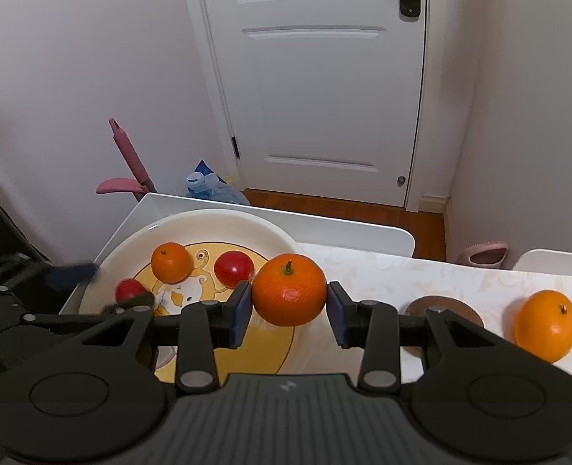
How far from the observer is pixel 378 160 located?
1.170 m

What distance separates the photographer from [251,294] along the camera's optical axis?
12.9 centimetres

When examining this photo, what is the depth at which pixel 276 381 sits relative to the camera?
58 mm

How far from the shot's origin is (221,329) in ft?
0.309

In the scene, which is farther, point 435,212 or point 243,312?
point 435,212

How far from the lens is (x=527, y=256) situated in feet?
0.703

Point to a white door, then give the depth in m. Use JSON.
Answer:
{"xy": [324, 82], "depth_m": 0.993}

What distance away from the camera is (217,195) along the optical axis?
34.57 inches

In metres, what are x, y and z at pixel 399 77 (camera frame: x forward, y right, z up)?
(0.892, 0.376, 0.510)

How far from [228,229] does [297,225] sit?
6.3 centimetres

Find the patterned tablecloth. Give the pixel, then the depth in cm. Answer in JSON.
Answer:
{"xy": [387, 275], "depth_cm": 25.1}

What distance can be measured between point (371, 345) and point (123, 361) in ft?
0.196

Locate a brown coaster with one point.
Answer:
(445, 307)

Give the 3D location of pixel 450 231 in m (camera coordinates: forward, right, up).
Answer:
(1.103, 0.645, -0.002)

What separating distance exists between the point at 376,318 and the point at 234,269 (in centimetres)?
16.7

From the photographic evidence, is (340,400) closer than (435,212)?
Yes

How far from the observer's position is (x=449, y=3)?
64.5cm

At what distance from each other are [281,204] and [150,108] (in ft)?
2.418

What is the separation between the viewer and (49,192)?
56.9 centimetres

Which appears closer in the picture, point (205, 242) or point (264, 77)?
point (205, 242)
